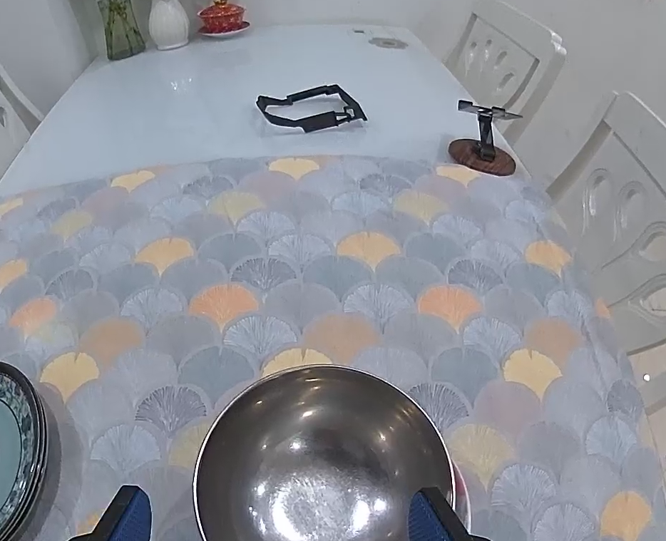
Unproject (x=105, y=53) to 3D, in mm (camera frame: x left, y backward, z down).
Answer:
(538, -930, -599)

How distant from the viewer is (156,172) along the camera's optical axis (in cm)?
50.0

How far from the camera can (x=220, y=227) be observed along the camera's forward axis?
16.98 inches

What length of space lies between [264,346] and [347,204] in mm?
191

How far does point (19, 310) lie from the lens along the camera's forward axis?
1.167 feet

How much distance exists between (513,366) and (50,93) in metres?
1.067

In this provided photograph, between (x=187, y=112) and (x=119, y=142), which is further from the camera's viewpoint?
(x=187, y=112)

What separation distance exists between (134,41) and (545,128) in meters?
0.882

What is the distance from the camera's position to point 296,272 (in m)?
0.392

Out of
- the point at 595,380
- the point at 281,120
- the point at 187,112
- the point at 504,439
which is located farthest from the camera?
the point at 187,112

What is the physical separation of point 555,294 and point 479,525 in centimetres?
23.8

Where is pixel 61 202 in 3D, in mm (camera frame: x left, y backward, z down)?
(328, -471, -104)

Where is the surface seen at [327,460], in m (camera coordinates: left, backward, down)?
(0.001, -0.203, 0.093)

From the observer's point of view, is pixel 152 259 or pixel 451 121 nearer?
pixel 152 259

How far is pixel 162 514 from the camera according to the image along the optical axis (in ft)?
0.792

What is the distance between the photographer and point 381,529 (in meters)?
0.184

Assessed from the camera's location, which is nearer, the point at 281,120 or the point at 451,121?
the point at 281,120

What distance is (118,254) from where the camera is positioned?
0.406m

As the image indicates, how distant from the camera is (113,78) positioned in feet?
2.604

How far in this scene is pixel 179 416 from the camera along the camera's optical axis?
0.959 feet

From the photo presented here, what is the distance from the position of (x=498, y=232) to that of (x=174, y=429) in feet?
1.202

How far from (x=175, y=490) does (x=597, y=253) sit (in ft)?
1.776

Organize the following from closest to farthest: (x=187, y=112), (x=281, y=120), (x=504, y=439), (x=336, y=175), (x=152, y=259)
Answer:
1. (x=504, y=439)
2. (x=152, y=259)
3. (x=336, y=175)
4. (x=281, y=120)
5. (x=187, y=112)
